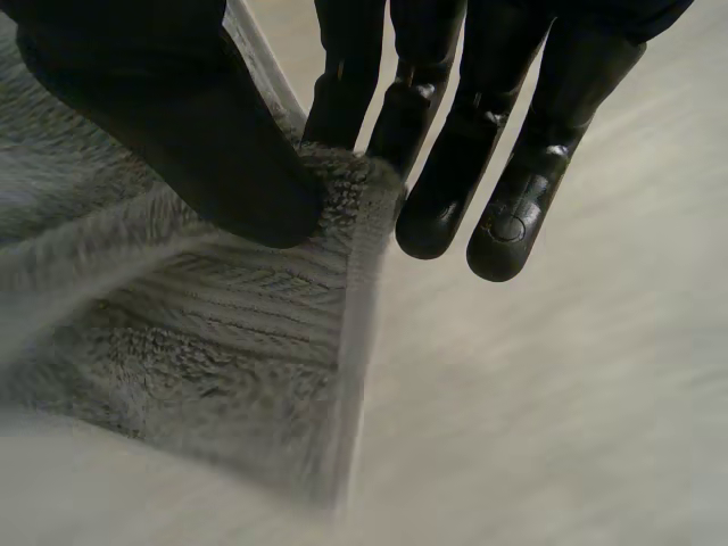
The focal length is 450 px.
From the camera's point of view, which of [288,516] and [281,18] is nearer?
[288,516]

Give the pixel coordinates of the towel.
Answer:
(205,319)

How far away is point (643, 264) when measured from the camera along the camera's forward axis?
0.616 m

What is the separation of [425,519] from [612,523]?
225 millimetres

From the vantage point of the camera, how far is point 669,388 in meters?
0.574

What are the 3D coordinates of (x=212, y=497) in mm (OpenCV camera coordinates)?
(-168, 259, 505)

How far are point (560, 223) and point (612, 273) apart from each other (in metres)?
0.097

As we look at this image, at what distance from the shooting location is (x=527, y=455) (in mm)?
542

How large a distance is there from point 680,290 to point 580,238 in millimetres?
151

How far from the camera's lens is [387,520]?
51.2cm

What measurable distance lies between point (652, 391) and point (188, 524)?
58.7 cm

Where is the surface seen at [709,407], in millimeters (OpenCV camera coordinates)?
(449, 178, 570)

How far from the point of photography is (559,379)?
0.569m

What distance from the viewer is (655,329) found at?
59.3 cm

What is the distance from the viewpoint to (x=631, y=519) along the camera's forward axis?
0.531 metres

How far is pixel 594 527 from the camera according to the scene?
0.526 m
